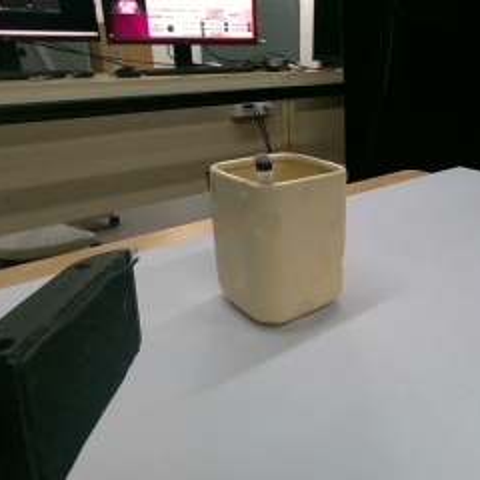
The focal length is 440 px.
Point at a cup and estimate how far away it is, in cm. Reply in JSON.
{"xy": [279, 217], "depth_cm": 28.2}
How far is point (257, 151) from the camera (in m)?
1.73
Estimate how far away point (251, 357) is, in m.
0.29
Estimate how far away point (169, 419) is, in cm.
24.0
